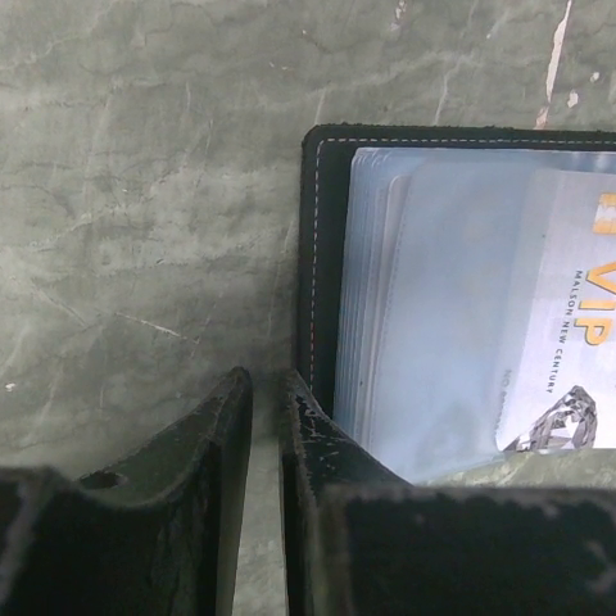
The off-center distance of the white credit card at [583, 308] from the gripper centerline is nine centimetres to the right.
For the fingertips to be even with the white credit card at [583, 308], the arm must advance two centimetres.
